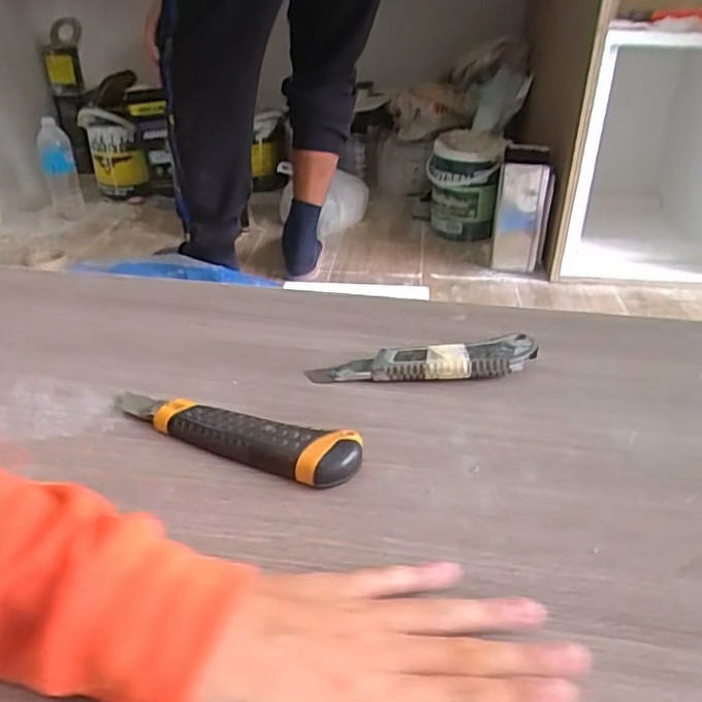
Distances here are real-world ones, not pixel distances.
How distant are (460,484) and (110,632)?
8.03 inches

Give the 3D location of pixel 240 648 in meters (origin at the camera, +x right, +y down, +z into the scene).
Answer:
(-0.042, 0.112, 0.234)

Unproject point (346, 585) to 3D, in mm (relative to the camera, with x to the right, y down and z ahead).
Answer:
(-2, 107, 283)

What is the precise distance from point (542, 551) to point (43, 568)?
9.09 inches

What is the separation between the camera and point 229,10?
1.058 metres

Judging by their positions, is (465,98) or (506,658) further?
(465,98)

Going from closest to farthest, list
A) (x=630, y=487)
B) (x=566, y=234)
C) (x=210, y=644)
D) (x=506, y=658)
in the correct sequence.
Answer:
1. (x=210, y=644)
2. (x=506, y=658)
3. (x=630, y=487)
4. (x=566, y=234)

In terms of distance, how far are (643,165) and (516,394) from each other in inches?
61.21

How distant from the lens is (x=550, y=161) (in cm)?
127.8

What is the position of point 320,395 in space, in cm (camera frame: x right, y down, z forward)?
(-2.1, 3.2, 43.8)

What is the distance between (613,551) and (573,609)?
0.044 m

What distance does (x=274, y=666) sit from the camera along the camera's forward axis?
0.768 feet

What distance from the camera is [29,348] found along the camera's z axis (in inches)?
19.36

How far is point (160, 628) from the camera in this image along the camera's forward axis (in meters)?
0.230

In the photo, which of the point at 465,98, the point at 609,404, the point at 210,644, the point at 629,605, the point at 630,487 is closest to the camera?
the point at 210,644

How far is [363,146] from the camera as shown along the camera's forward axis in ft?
5.897

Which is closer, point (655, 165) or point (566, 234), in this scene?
point (566, 234)

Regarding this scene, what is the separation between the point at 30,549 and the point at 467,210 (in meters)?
1.350

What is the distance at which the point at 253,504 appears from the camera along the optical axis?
13.79 inches

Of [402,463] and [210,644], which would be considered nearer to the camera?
[210,644]

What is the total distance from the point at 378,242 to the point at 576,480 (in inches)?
47.52

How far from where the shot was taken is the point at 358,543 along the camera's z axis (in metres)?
0.325

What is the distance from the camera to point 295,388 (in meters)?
0.443
